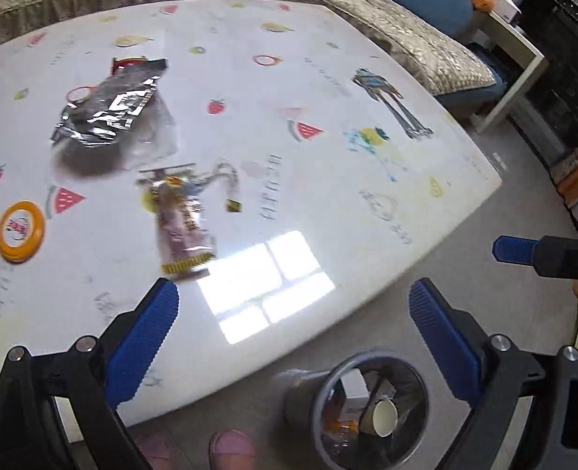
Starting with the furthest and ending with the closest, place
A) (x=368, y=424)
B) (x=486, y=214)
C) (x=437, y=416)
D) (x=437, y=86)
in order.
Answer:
(x=486, y=214)
(x=437, y=86)
(x=437, y=416)
(x=368, y=424)

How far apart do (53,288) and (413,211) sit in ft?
1.281

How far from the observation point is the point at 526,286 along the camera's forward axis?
102.6 cm

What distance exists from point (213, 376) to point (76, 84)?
0.387m

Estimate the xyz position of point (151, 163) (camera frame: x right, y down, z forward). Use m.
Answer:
(-0.138, -0.069, 0.260)

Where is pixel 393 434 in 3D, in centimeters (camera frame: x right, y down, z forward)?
(20.1, 40.0, 44.8)

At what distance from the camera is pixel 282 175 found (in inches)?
11.86

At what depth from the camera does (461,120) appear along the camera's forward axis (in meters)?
1.527

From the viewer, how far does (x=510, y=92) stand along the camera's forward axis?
123.4cm

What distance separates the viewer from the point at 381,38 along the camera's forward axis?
0.788 metres

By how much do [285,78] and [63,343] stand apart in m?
0.429

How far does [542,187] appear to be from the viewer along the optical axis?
5.327 ft

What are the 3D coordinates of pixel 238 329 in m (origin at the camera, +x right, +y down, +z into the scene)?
(-0.040, 0.075, 0.220)

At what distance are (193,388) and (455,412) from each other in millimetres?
880

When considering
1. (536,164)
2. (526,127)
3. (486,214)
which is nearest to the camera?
(486,214)

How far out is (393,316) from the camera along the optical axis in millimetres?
771

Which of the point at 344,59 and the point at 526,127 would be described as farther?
the point at 526,127

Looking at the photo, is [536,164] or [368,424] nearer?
[368,424]

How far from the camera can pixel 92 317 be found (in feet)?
0.605

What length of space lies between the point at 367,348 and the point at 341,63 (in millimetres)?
672

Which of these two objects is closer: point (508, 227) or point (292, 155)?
point (292, 155)

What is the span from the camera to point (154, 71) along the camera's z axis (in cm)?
24.2

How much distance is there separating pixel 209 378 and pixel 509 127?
2.879 metres
